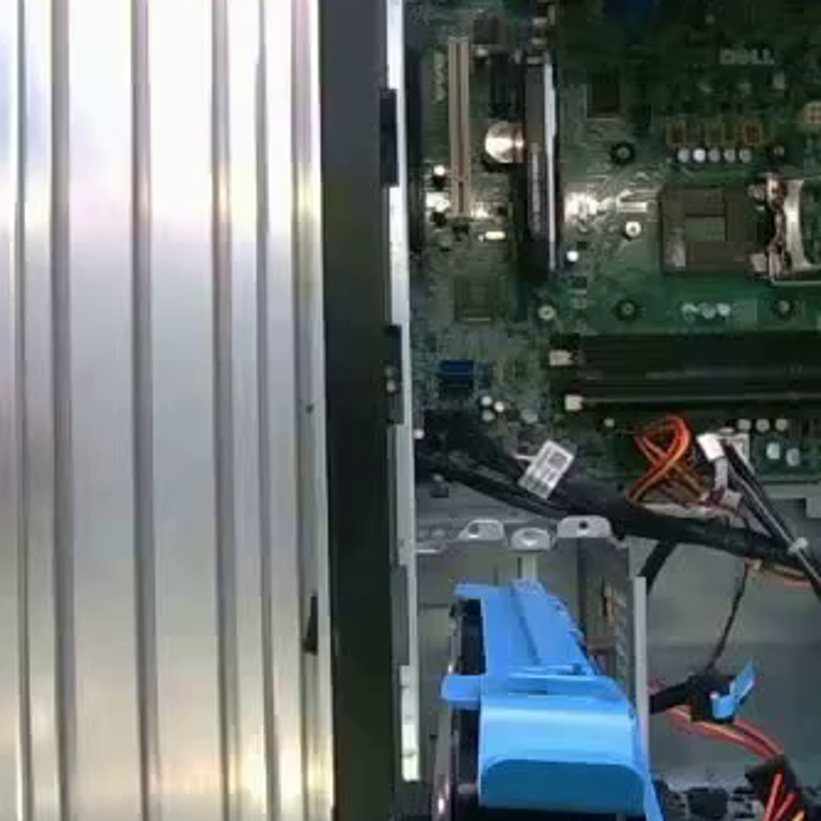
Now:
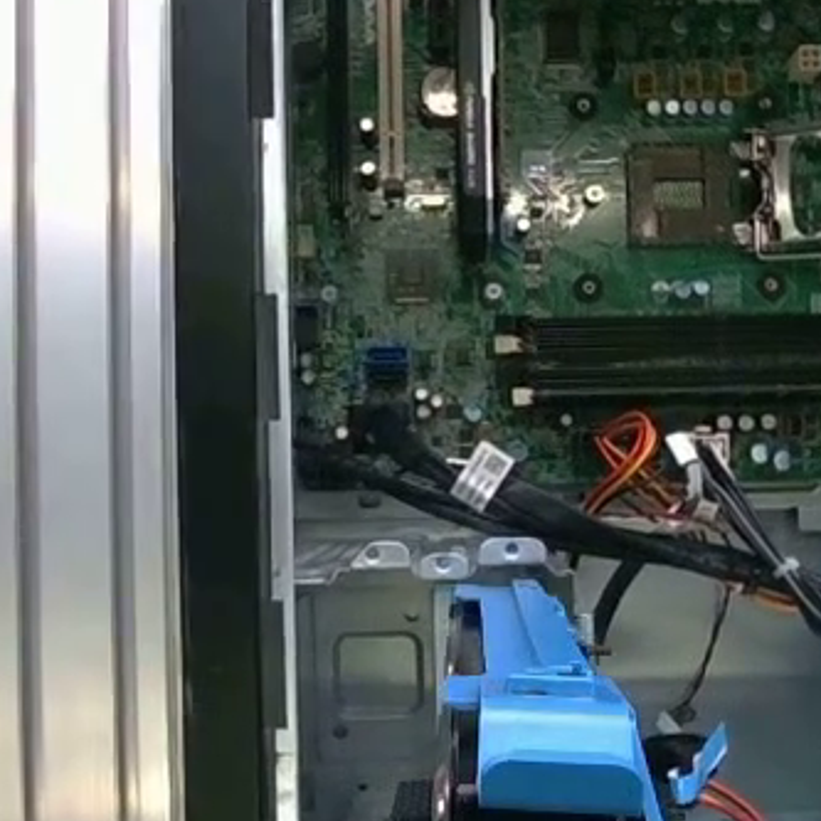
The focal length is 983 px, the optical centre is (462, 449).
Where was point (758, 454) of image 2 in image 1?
[772, 452]
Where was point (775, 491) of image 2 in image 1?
[788, 483]
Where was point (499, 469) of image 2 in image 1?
[560, 464]
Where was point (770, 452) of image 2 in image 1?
[783, 450]
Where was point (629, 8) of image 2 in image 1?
[662, 69]
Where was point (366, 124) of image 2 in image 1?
[438, 170]
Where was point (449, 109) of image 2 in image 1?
[509, 157]
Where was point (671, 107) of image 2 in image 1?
[698, 154]
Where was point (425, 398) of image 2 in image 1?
[489, 404]
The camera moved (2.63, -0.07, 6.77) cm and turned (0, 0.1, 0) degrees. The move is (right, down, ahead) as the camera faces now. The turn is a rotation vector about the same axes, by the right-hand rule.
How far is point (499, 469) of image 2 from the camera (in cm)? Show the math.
Match in image 1: (560, 464)
Lens distortion: small
Without the rotation = (560, 464) rotated by (0, -0.1, 0) degrees = (558, 464)
Parallax in x = 558 - 499 = 59 px
Pixels from centre = 558 - 462 = 96 px
Depth = (focal length × move right - pixels from centre × move ahead) / parallax = (983 × 2.63 - 96 × 6.77) / 59 = (2585.29 - 649.92) / 59 = 1935.37 / 59 = 32.8 cm
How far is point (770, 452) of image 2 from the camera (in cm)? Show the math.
Match in image 1: (783, 450)
Lens distortion: small
Without the rotation = (783, 450) rotated by (0, -0.1, 0) degrees = (781, 450)
Parallax in x = 781 - 770 = 11 px
Pixels from centre = 781 - 462 = 319 px
Depth = (focal length × move right - pixels from centre × move ahead) / parallax = (983 × 2.63 - 319 × 6.77) / 11 = (2585.29 - 2159.63) / 11 = 425.66 / 11 = 38.7 cm
